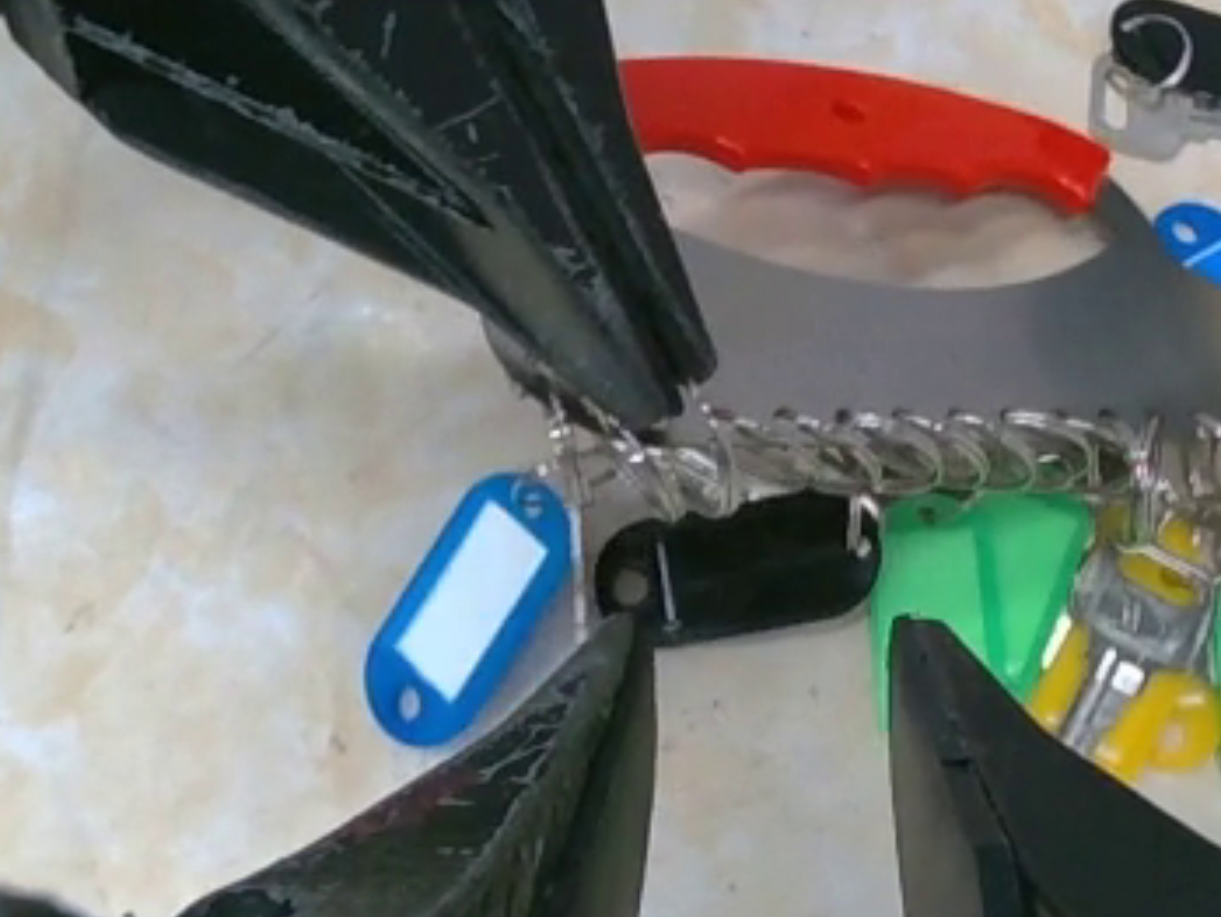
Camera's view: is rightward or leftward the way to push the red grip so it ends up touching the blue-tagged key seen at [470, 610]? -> leftward
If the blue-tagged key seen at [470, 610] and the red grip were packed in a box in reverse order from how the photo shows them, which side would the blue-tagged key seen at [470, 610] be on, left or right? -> right
